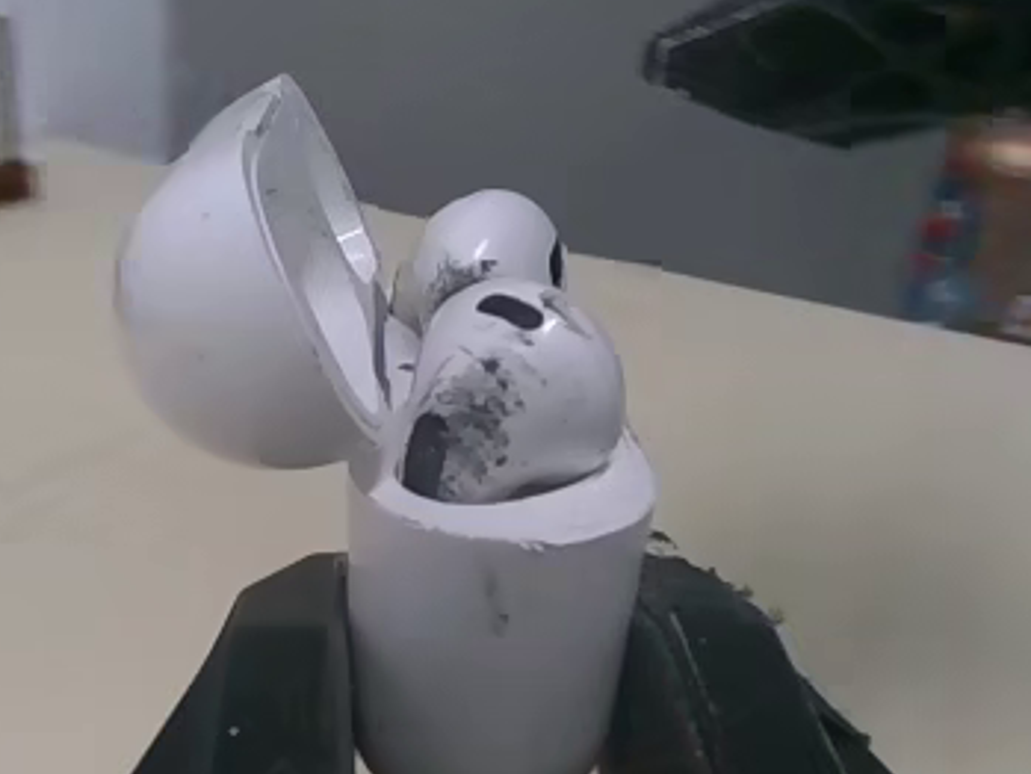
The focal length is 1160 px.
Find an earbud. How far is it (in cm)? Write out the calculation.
Pixel: (512, 415)
Opposite edges: (412, 392), (621, 392)
Size in the image = 621 - 412 = 209 px
True size ≈ 1.3 cm
Depth = focal length × true size / size in the image = 1160 × 1.3 / 209 = 7.2 cm
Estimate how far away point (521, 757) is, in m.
0.078
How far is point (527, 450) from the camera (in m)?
0.072
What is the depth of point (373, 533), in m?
0.074
